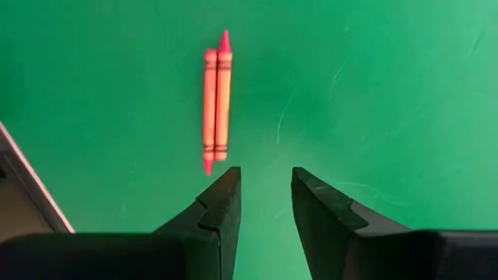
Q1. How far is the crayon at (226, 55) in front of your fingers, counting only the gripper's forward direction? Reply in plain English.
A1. To be level with the crayon at (226, 55), the gripper must still advance 8.6 cm.

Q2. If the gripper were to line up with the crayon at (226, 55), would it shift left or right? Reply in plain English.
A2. For alignment with the crayon at (226, 55), the direction of travel is left.

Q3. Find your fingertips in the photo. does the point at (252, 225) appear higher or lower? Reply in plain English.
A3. In the photo, the point at (252, 225) appears lower than the fingertips.

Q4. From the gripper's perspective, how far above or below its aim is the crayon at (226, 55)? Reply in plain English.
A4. In the end effector's frame, the crayon at (226, 55)'s up/down displacement from the approach line is 4.8 cm up.

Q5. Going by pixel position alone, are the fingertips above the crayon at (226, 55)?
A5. No.

